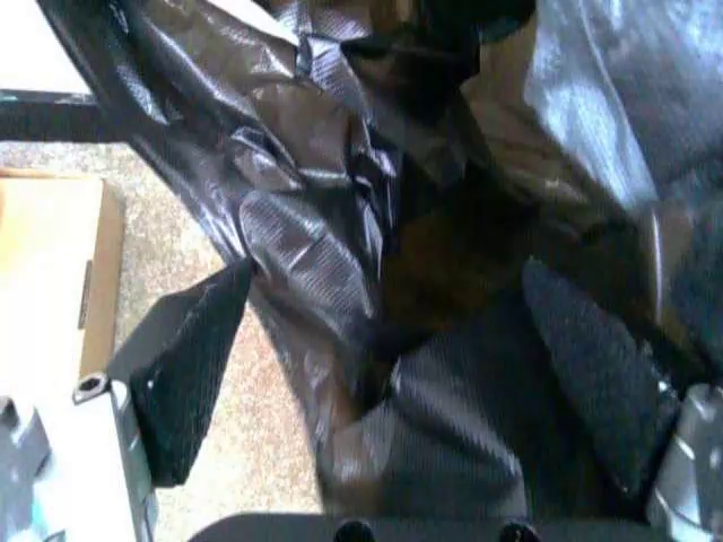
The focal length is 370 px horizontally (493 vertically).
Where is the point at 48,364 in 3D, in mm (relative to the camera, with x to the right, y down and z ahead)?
(-251, 55, 291)

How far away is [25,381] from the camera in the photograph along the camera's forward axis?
0.28m

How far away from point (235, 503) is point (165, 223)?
0.24m

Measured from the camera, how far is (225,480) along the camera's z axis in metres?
0.34

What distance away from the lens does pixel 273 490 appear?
34.7cm

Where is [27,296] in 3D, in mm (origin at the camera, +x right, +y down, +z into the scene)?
(-278, 15, 303)

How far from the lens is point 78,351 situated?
0.30 meters

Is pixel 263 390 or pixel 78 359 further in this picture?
pixel 263 390

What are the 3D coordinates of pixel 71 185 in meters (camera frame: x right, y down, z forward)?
(-0.271, -0.061, 0.340)

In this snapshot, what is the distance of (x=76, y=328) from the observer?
0.31 m

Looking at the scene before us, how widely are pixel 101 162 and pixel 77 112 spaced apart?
0.139 feet

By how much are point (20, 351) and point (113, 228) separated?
0.12 m

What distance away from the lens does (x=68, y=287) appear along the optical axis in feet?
1.03

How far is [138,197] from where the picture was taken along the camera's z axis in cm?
40.6

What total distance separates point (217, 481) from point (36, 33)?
34.1cm

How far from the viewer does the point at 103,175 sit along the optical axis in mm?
403

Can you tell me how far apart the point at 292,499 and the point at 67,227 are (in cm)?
28.0

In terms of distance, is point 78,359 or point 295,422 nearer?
point 78,359

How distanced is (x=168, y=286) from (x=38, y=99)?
19.0 cm

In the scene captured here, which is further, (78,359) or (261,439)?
(261,439)

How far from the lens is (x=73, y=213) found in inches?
13.13
